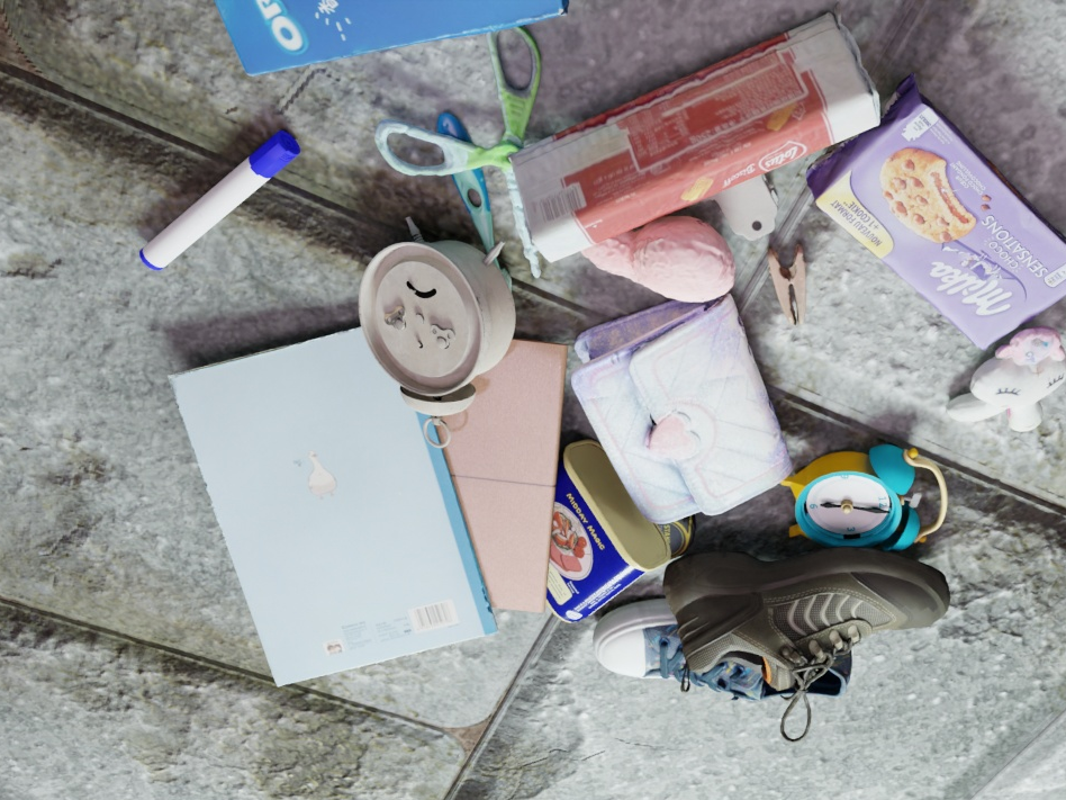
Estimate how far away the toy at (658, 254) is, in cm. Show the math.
Edge pixels: (607, 239), (730, 291)
Real span ≈ 8.9 cm
Apparent span = √((730 - 607)² + (291 - 239)²) = 134 px
Focal length ≈ 1030 px
Distance = focal length × real span / apparent span = 1030 × 8.9 / 134 = 68.4 cm
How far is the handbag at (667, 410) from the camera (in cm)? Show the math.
Edge pixels: (641, 311), (715, 515)
Real span ≈ 16.2 cm
Apparent span = √((715 - 641)² + (515 - 311)²) = 217 px
Distance = focal length × real span / apparent span = 1030 × 16.2 / 217 = 76.9 cm
